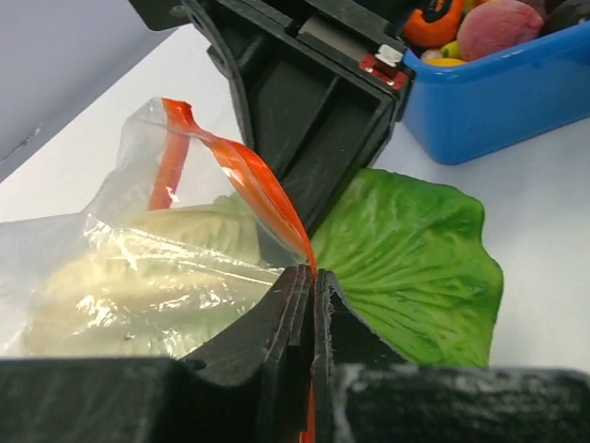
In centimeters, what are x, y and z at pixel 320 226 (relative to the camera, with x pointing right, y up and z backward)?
(1.1, -0.2, -19.2)

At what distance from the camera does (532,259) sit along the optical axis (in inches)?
14.19

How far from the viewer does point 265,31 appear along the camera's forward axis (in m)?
0.19

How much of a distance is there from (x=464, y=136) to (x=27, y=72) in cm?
57.2

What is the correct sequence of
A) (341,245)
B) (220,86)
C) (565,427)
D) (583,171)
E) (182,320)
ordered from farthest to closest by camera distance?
(220,86)
(583,171)
(341,245)
(182,320)
(565,427)

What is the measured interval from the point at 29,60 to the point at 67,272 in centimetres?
58.9

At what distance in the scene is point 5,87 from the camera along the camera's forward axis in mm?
623

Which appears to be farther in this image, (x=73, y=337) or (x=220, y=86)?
(x=220, y=86)

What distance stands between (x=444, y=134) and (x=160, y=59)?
49.3 centimetres

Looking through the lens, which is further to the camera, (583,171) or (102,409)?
(583,171)

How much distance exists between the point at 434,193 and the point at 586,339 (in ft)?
0.69

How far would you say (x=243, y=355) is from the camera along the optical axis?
0.08 meters

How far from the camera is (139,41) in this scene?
0.78 meters

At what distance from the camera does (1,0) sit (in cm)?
59.4

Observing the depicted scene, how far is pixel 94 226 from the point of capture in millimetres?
172

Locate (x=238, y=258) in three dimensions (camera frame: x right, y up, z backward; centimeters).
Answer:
(-1.9, -1.3, -16.4)

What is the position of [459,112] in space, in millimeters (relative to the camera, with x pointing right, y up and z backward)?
(138, 91, -380)

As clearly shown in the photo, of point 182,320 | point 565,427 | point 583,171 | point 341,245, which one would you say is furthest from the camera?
point 583,171

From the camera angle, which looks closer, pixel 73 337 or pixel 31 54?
pixel 73 337

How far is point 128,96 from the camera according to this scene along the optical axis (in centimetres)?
66.8

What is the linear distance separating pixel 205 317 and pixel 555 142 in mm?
412

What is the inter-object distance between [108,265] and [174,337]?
0.03 metres

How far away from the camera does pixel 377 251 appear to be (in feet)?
0.60
